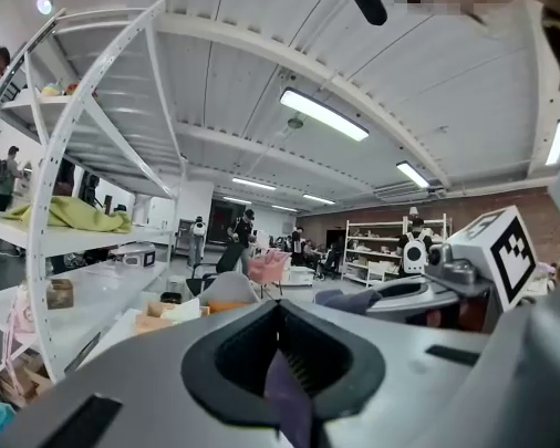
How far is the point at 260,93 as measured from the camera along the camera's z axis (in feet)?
6.04

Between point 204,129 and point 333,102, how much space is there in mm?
2262

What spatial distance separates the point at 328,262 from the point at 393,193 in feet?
9.35

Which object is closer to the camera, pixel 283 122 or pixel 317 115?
pixel 317 115

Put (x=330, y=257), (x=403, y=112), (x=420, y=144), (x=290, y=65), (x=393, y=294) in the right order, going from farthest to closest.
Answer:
(x=330, y=257) > (x=420, y=144) > (x=403, y=112) > (x=290, y=65) > (x=393, y=294)

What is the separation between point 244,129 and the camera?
269.4 cm

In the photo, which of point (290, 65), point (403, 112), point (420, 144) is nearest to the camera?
point (290, 65)

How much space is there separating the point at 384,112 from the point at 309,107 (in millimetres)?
1068

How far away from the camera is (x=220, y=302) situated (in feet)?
3.96

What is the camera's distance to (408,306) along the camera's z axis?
108mm

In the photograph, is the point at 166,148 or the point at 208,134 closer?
the point at 166,148

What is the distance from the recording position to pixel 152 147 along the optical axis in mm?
1388

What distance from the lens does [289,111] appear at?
213.7 cm

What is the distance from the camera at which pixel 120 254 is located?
1271 mm

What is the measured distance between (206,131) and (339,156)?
8.687 ft

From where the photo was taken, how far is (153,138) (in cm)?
121.2

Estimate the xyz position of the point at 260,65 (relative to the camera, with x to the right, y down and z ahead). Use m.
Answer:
(-0.199, -1.752, 1.411)

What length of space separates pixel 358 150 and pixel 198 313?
3.39m

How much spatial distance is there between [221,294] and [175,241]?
16.121 ft

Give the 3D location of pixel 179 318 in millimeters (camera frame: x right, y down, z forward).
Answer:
(-313, 301, 440)

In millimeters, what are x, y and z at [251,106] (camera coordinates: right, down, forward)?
(-402, -1717, 2109)

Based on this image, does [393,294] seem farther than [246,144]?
No

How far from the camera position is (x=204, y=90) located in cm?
176.7
